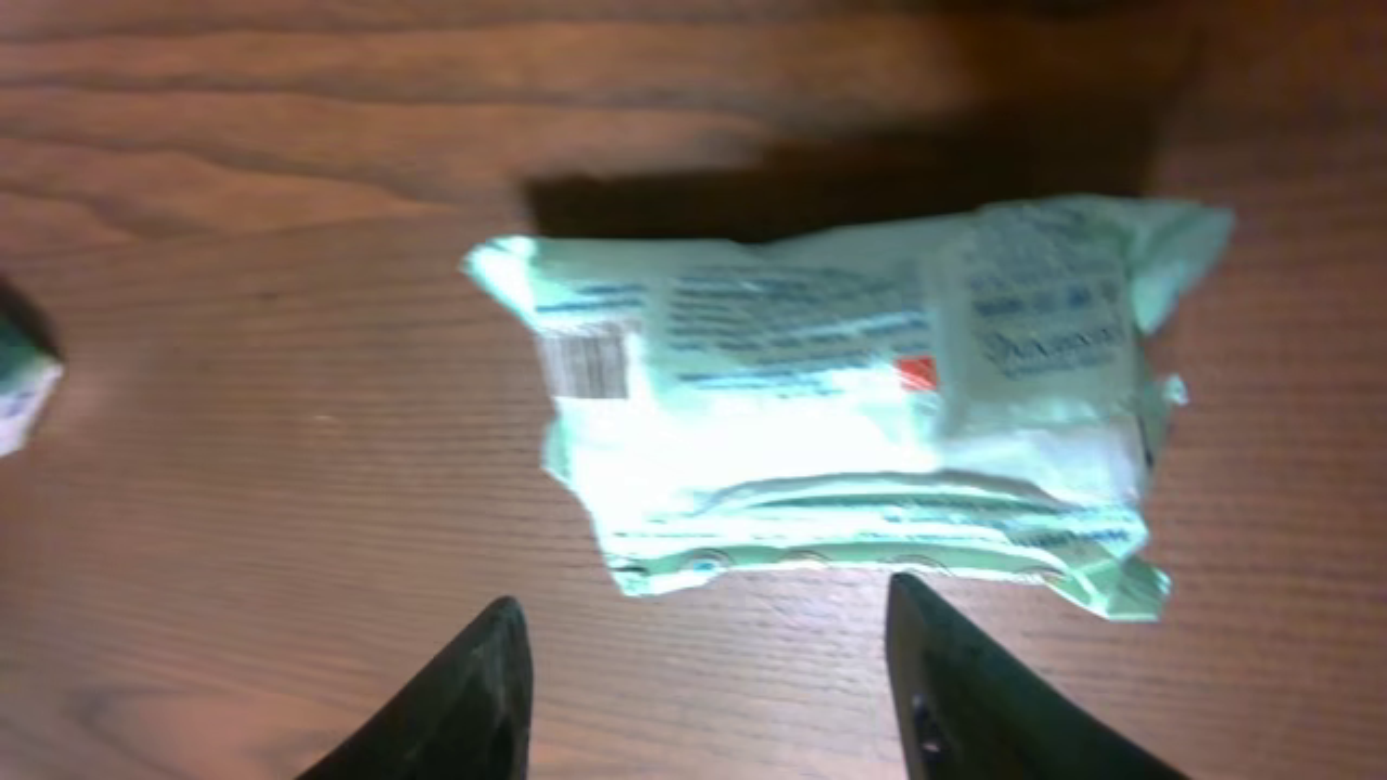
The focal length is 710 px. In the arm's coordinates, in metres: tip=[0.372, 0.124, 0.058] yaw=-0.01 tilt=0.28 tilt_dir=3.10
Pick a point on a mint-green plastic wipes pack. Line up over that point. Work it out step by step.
Mint-green plastic wipes pack: at (859, 397)
Where the gripper would land: (733, 524)
Gap right in the picture ≈ 0.018 m
Gap up in the picture ≈ 0.026 m
Picture right, in the arm's axes = (cos(yaw), sin(yaw)) = (cos(-0.01), sin(-0.01)) = (1.000, -0.010)
Picture up, in the arm's axes = (-sin(yaw), cos(yaw)) = (0.010, 1.000)
Move = gap right * picture right + gap up * picture up = 0.018 * (1.000, -0.010) + 0.026 * (0.010, 1.000) = (0.018, 0.026) m
Goal = tip + move = (0.372, 0.124) + (0.018, 0.026) = (0.390, 0.150) m
Distance to move = sqrt(0.018^2 + 0.026^2) = 0.032 m
Lined up before the move (within 0.02 m)? 0.032 >= 0.02, so no
